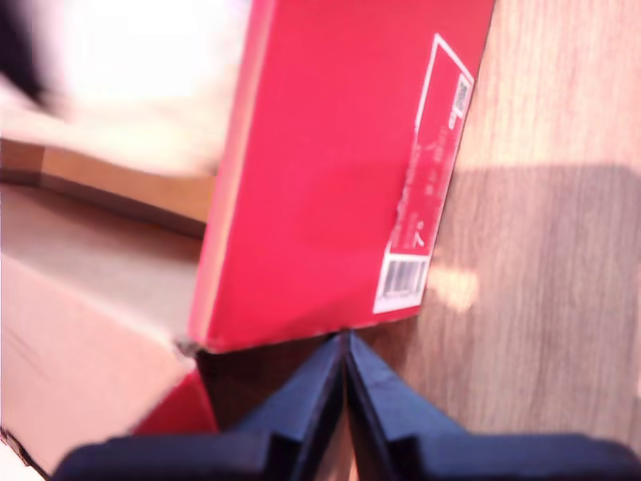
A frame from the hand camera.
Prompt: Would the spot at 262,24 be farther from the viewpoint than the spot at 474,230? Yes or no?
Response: no

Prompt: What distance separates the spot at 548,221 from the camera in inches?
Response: It's roughly 6.3 inches from the lens.

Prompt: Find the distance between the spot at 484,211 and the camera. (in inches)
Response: Estimated at 6.8 inches.

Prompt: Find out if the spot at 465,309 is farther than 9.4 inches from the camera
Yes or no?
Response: no

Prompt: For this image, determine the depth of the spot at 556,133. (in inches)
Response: The spot at 556,133 sits about 6.3 inches away.

